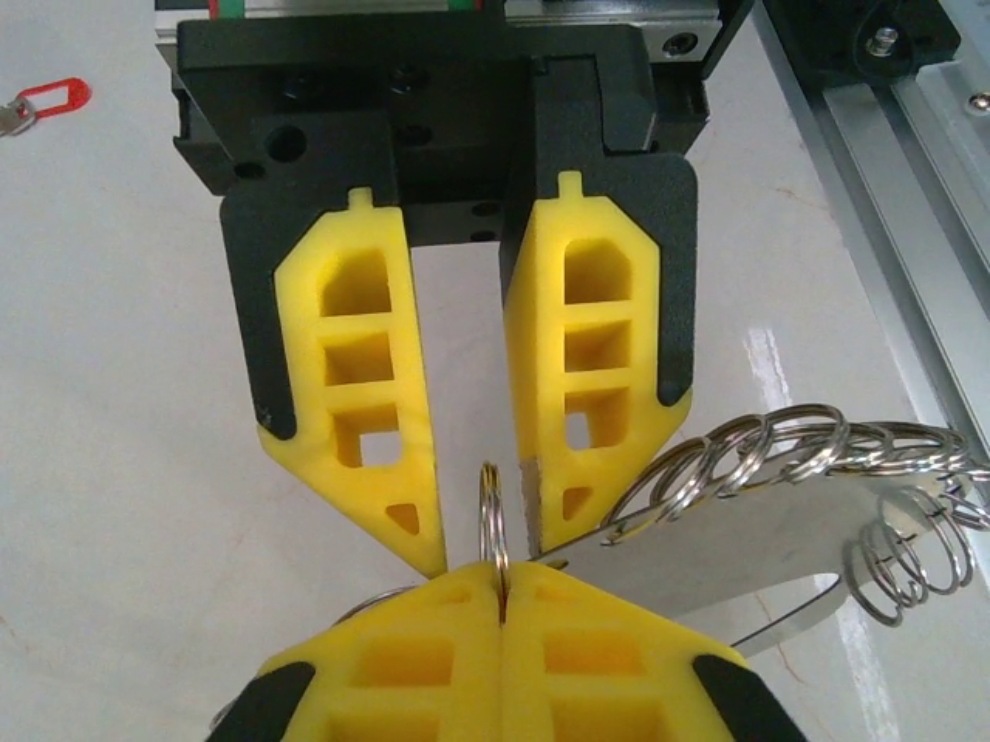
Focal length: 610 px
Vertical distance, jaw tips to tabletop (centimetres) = 12
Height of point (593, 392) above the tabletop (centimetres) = 13
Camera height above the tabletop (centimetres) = 22
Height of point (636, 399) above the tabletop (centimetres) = 13
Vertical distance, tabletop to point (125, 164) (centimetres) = 0
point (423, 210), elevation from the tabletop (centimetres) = 12
